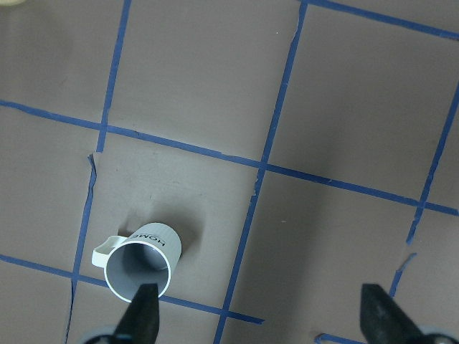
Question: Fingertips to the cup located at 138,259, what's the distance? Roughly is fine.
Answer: 39 centimetres.

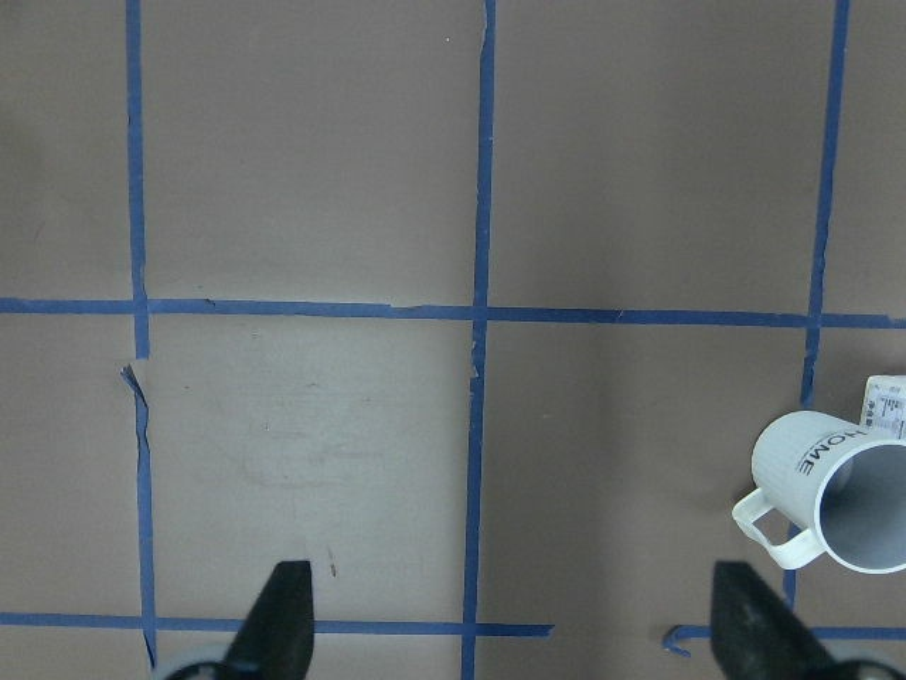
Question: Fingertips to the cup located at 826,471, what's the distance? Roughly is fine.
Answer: 32 centimetres.

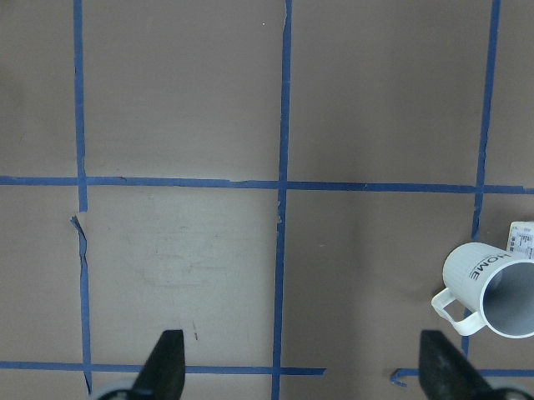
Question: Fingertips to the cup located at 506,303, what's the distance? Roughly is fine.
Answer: 39 centimetres.

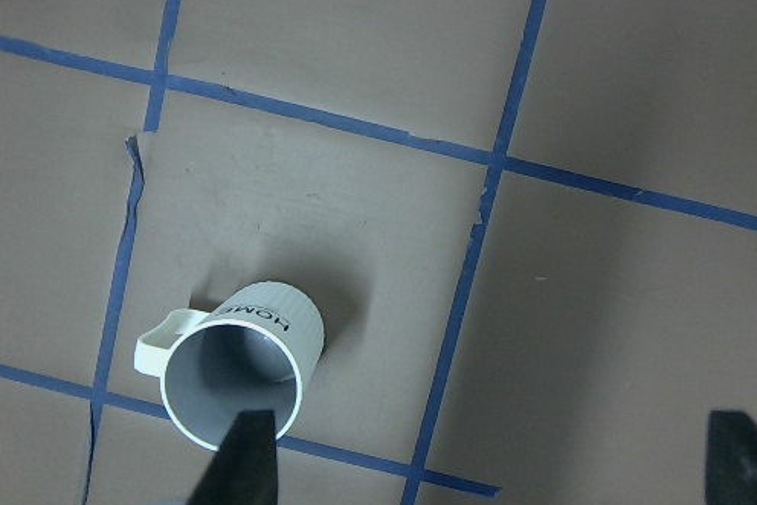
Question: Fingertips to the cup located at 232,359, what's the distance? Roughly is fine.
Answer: 39 centimetres.

